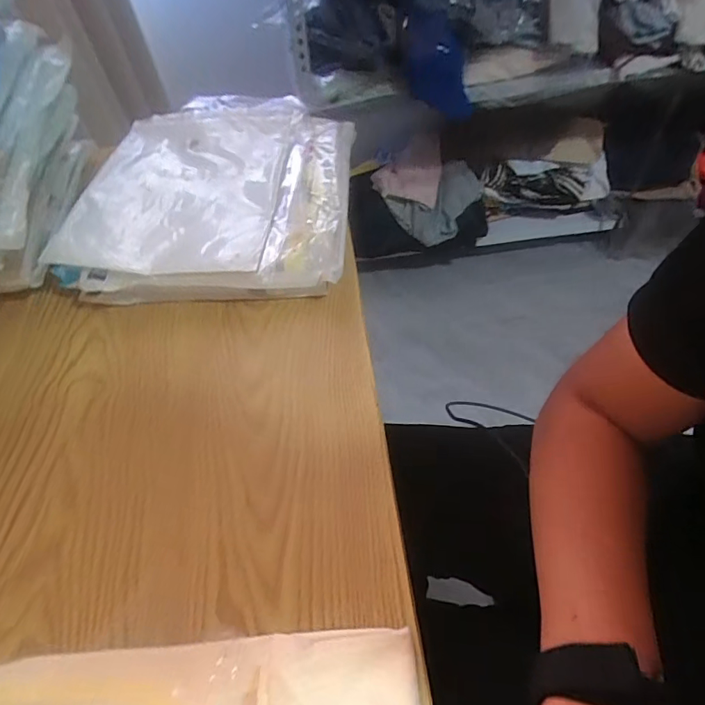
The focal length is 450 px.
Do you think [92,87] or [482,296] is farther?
[482,296]

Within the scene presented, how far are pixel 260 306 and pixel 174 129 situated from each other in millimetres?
311

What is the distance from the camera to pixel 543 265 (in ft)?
4.841

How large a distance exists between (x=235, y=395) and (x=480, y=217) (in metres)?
1.151

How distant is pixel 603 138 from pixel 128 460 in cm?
146.7

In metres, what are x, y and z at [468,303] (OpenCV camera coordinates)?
(0.388, -0.164, 1.518)

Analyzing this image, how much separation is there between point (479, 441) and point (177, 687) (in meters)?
0.397

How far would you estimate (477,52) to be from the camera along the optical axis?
3.266 feet

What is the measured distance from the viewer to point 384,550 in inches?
13.12

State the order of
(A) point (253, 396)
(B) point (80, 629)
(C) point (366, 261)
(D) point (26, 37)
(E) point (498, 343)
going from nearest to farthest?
(B) point (80, 629) → (A) point (253, 396) → (D) point (26, 37) → (E) point (498, 343) → (C) point (366, 261)

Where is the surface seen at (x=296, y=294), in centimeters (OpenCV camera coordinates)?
(-5.9, -6.1, 47.8)

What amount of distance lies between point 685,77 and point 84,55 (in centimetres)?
135.9

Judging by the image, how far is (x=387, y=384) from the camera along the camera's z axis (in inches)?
50.53

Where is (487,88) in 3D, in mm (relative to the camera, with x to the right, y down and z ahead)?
(312, -611, 1050)

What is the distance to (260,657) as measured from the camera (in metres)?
0.292

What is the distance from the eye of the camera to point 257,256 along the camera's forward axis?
461 millimetres

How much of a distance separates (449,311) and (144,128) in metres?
1.069

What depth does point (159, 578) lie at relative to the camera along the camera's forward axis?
32.4 centimetres

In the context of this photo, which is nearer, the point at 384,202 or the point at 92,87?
the point at 92,87

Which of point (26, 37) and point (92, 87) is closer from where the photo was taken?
point (26, 37)

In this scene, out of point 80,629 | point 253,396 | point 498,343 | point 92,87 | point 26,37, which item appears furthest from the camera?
point 498,343

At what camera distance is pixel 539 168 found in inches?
51.85

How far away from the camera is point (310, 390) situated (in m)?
0.420
